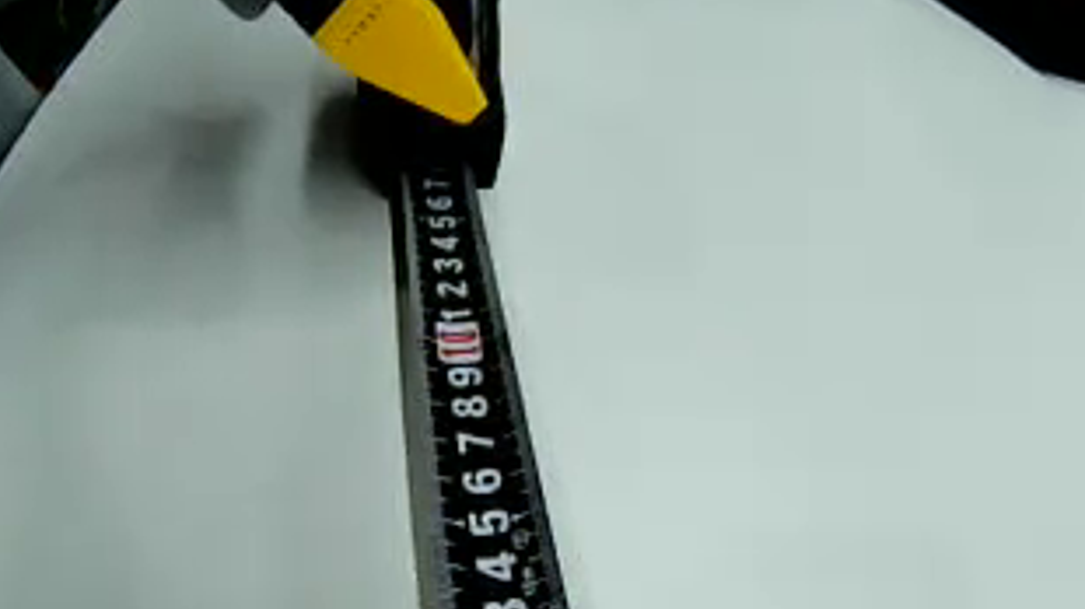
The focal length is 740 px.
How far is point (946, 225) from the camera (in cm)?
23.9
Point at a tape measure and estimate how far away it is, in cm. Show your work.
Pixel: (477, 502)
Endpoints: (415, 491), (532, 467)
Span in pixels = sqrt((532 - 415)^2 + (491 - 467)^2) = 119 px
Physical span: about 2.3 cm
Depth = focal length * physical span / span in pixels = 740 * 2.3 / 119 = 14.3 cm
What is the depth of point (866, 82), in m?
0.31
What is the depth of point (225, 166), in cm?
25.0
